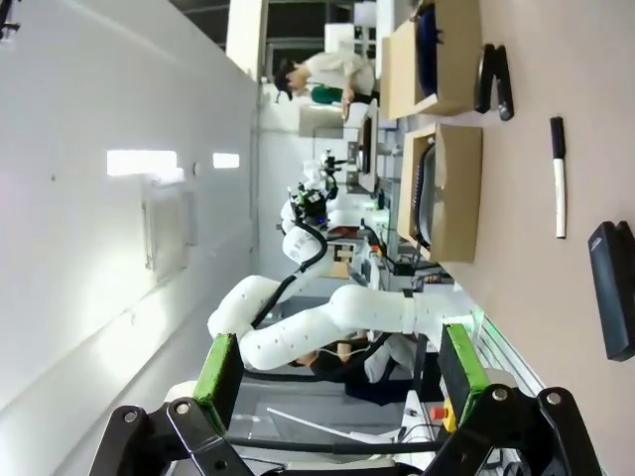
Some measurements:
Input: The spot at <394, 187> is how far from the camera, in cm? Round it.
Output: 252 cm from the camera.
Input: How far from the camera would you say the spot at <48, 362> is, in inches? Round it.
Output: That's 55 in.
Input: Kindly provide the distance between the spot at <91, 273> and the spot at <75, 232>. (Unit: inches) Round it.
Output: The distance is about 11 in.
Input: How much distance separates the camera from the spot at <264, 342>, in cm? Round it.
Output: 89 cm, roughly.
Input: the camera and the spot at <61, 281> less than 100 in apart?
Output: Yes.
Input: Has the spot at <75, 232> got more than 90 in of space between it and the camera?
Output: No.
